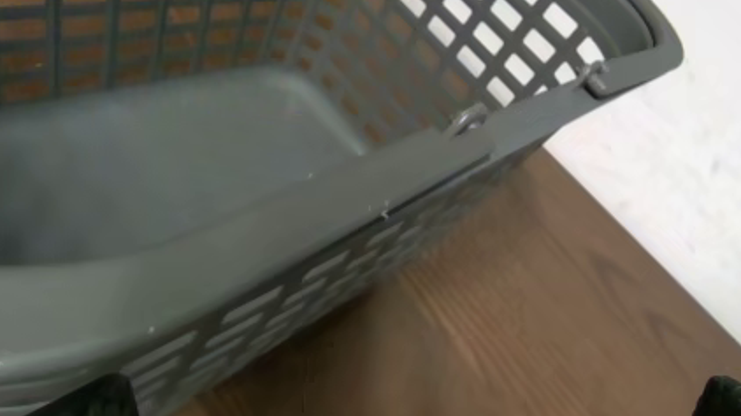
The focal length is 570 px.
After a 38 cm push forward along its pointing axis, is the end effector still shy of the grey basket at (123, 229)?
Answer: No.
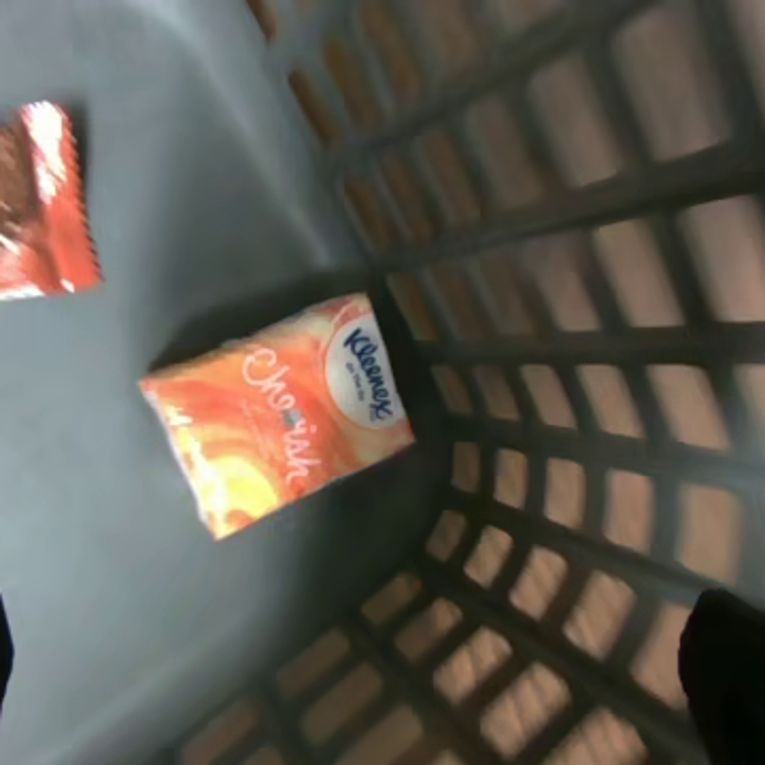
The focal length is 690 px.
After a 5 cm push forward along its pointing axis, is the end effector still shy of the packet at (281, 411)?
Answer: Yes.
